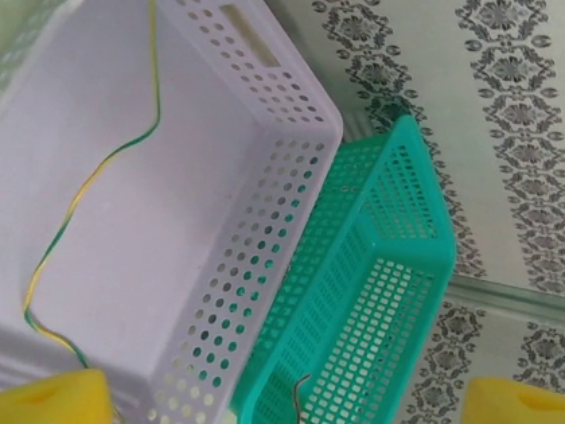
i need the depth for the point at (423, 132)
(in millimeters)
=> 593 millimeters
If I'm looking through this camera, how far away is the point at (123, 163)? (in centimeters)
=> 39.9 centimeters
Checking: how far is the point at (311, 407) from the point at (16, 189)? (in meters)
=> 0.425 meters
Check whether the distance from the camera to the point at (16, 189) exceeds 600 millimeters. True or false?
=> False
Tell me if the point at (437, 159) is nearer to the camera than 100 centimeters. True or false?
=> True
